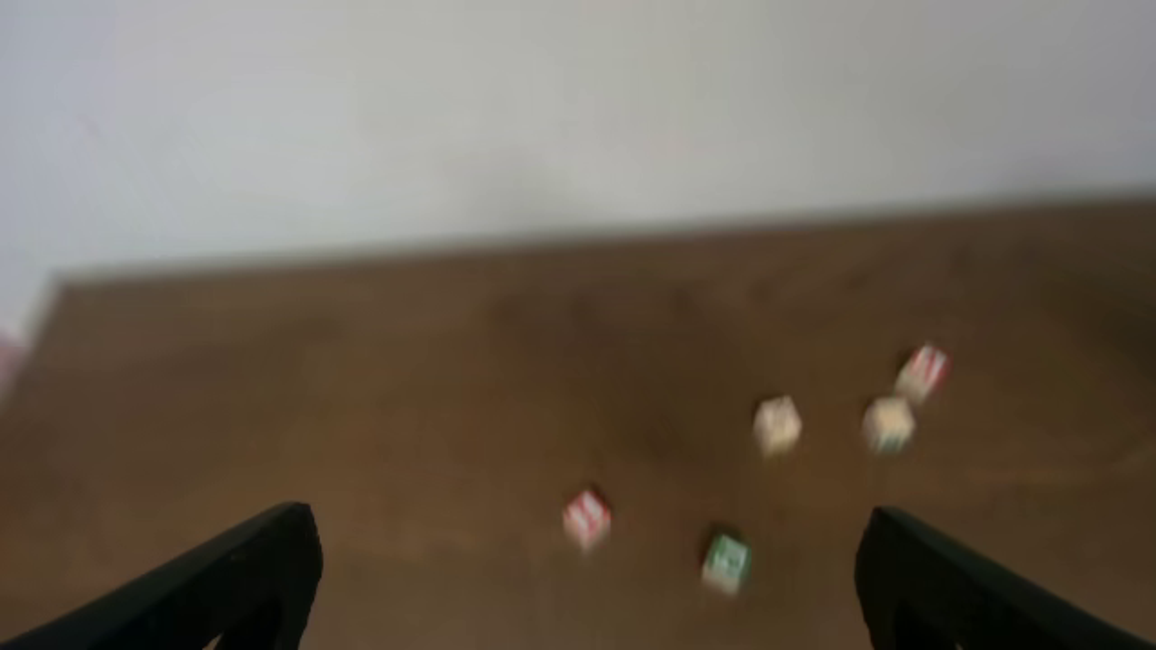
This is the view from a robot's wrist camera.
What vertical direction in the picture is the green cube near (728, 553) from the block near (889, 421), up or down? Down
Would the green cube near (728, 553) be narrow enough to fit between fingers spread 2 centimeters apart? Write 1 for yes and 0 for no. 0
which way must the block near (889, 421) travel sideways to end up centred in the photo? Left
